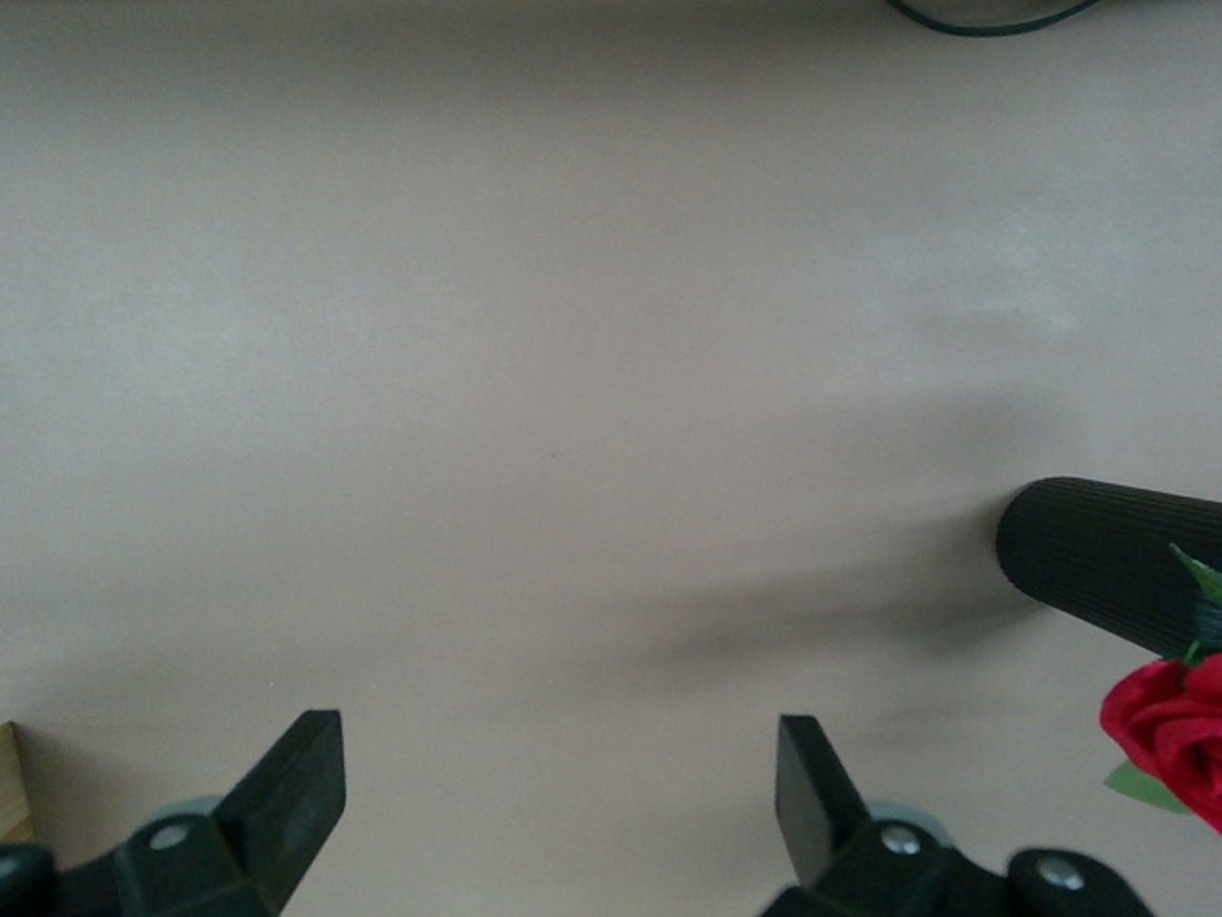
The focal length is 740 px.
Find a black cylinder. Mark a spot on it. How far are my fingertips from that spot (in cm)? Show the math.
Where the fingertips would meet: pixel (567, 730), depth ≈ 16.4 cm
Black cylinder: pixel (1083, 545), depth ≈ 46.3 cm
Forward = object depth - fingertip depth = 46.3 - 16.4 = 29.9 cm
Right of the fingertips ≈ 30.6 cm
Down from the fingertips ≈ -0.7 cm
Total distance = √(forward² + right² + down²) = √(29.9² + 30.6² + (-0.7)²) = 42.8 cm
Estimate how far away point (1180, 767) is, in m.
0.215
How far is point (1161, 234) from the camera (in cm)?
54.9
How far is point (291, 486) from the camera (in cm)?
54.1
